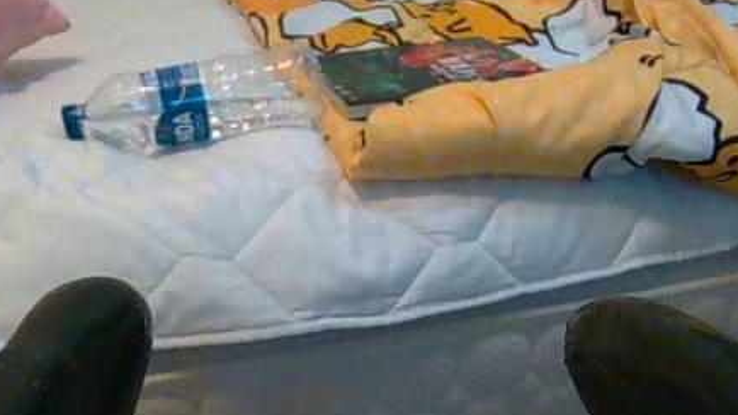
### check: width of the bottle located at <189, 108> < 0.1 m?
Yes

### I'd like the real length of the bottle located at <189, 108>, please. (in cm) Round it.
Approximately 20 cm

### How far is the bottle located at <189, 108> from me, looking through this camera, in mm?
Approximately 530 mm

